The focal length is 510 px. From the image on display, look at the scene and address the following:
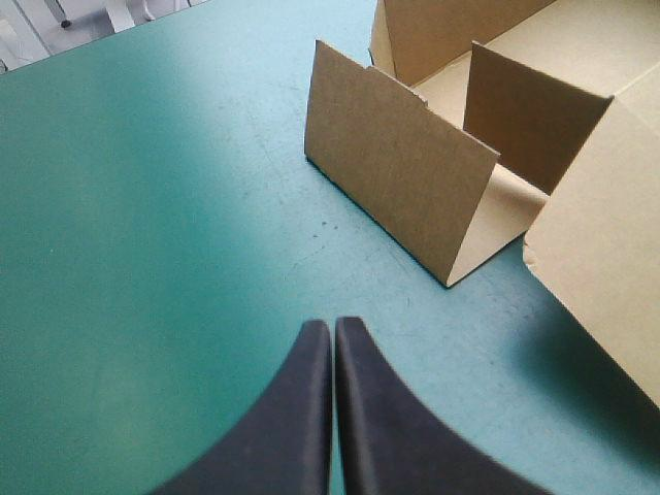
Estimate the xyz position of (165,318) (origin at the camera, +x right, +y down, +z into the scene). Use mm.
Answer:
(-112, 67, 357)

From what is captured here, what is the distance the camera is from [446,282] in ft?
1.070

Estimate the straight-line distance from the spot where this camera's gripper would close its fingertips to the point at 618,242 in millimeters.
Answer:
160

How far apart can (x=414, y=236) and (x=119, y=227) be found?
0.247m

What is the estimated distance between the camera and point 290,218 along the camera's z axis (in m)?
0.394

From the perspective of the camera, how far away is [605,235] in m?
0.224

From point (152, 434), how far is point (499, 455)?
0.645 ft

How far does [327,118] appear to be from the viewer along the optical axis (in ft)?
1.264

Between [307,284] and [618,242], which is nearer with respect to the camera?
[618,242]

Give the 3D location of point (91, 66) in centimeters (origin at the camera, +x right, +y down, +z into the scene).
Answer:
(-28.1, -18.7, 61.8)

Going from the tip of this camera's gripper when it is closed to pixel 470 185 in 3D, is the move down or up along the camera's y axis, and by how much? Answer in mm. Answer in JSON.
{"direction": "up", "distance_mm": 52}

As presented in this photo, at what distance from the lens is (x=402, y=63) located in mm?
441

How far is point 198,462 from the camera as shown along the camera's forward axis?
6.6cm

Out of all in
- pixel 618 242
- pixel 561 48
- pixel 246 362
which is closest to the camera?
pixel 618 242

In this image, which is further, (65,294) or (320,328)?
(65,294)

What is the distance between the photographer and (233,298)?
356 millimetres

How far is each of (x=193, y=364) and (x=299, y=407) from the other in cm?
27.0

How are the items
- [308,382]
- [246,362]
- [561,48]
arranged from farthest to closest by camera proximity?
[561,48]
[246,362]
[308,382]

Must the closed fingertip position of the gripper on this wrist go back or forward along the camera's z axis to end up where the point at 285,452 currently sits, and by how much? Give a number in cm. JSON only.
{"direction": "back", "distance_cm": 5.2}

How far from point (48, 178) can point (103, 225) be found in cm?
10.5

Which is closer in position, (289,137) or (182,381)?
(182,381)

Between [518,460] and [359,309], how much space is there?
121 millimetres

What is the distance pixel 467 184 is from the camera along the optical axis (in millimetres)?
284

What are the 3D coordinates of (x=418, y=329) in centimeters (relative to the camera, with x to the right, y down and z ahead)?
(5.6, 6.6, 31.2)

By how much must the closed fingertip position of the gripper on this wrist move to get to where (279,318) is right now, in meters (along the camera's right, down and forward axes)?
(-0.032, 0.032, 0.218)

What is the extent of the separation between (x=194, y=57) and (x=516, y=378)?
0.477 metres

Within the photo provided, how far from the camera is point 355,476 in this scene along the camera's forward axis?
0.214ft
